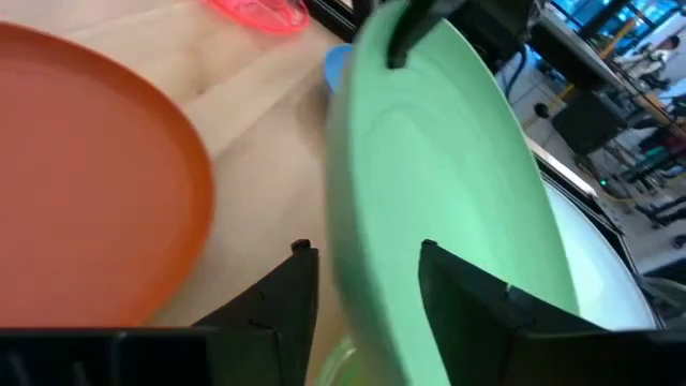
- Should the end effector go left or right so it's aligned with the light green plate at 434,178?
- right
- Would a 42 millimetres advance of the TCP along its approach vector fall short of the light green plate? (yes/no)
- yes
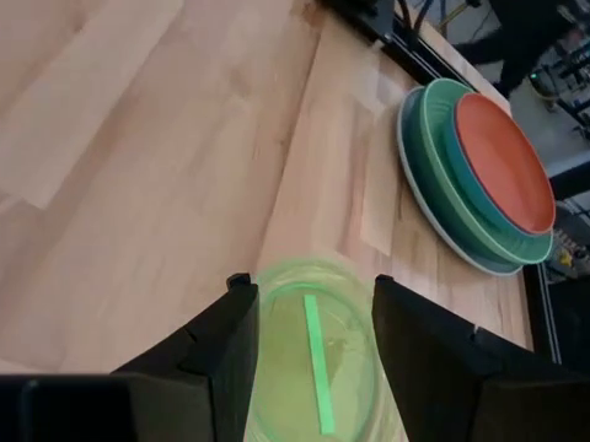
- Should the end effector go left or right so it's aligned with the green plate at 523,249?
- right
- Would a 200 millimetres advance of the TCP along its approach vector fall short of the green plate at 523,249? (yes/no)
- yes
